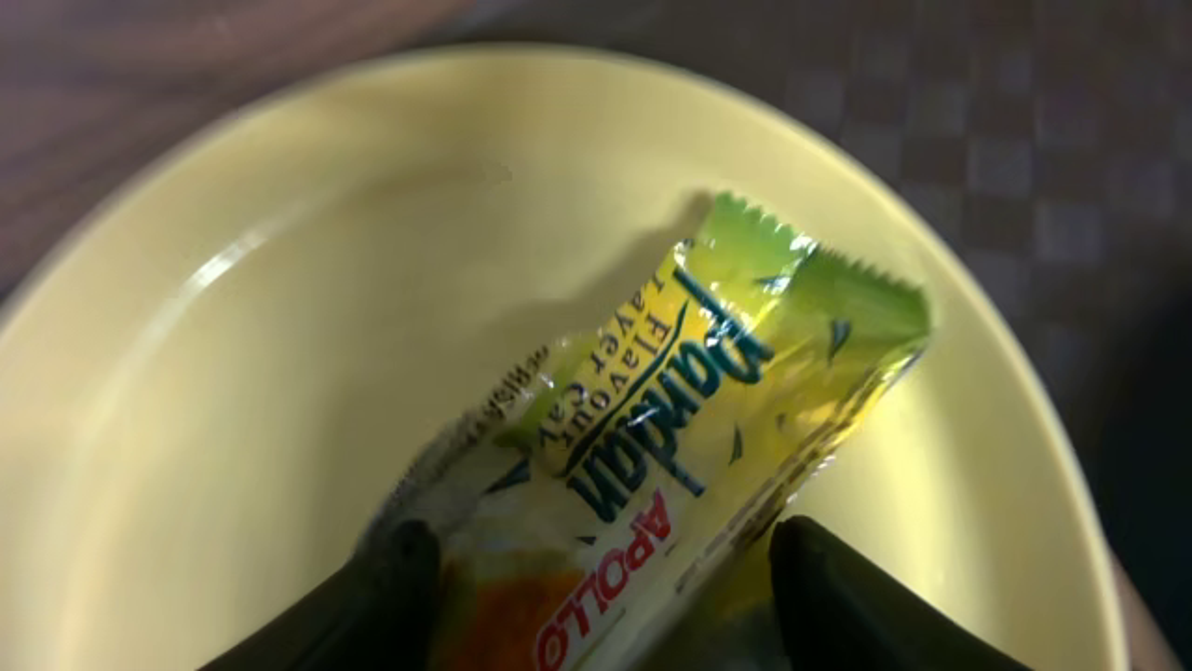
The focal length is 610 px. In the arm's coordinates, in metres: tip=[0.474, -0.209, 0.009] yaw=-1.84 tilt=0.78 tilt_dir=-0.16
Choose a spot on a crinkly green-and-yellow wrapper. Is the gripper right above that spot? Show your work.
Crinkly green-and-yellow wrapper: pixel (643, 438)
Going straight down, the gripper lands at: (594, 551)
Offset right in the image ≈ 0.009 m
Offset up in the image ≈ 0.017 m
Image right, in the arm's axes = (cos(yaw), sin(yaw)) = (cos(-1.84), sin(-1.84)) = (-0.266, -0.964)
Image up, in the arm's axes = (-sin(yaw), cos(yaw)) = (0.964, -0.266)
Move = offset right × image right + offset up × image up = 0.009 × (-0.266, -0.964) + 0.017 × (0.964, -0.266) = (0.014, -0.013) m
Goal = tip + move = (0.474, -0.209) + (0.014, -0.013) = (0.488, -0.222) m
Length of the move = √(0.014² + (-0.013)²) = 0.019 m
Lined up (within 0.02 m)? 0.019 < 0.02, so yes
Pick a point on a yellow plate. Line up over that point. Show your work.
Yellow plate: pixel (416, 220)
Going straight down, the gripper lands at: (594, 551)
Offset right in the image ≈ -0.037 m
Offset up in the image ≈ 0.061 m
Image right, in the arm's axes = (cos(yaw), sin(yaw)) = (cos(-1.84), sin(-1.84)) = (-0.266, -0.964)
Image up, in the arm's axes = (-sin(yaw), cos(yaw)) = (0.964, -0.266)
Move = offset right × image right + offset up × image up = -0.037 × (-0.266, -0.964) + 0.061 × (0.964, -0.266) = (0.069, 0.019) m
Goal = tip + move = (0.474, -0.209) + (0.069, 0.019) = (0.543, -0.190) m
Length of the move = √(0.069² + 0.019²) = 0.072 m
Lined up before the move (within 0.02 m)? 0.072 ≥ 0.02, so no
